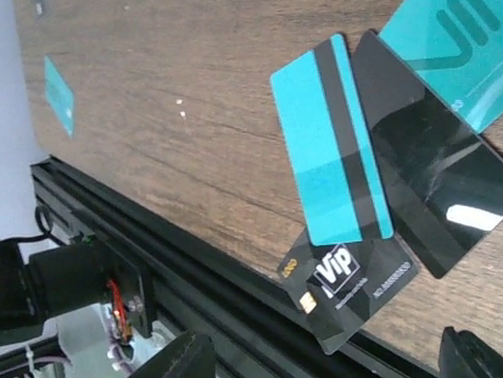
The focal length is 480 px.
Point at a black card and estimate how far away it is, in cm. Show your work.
Location: (341, 283)
Edges: (301, 233), (376, 312)
Size in pixels = sqrt((376 - 301)**2 + (312 - 233)**2) = 109 px
Actual size ~ 5.4 cm
Depth = focal length * actual size / size in pixels = 480 * 5.4 / 109 = 23.8 cm
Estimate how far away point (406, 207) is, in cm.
18.6
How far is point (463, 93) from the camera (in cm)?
15.8
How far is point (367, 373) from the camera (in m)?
0.251
